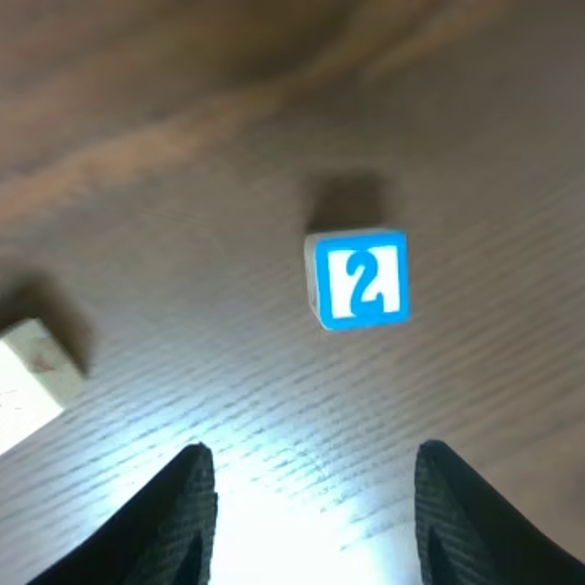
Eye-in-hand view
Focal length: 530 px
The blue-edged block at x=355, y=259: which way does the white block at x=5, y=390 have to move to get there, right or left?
Right.

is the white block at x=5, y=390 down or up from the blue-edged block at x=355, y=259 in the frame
Down.

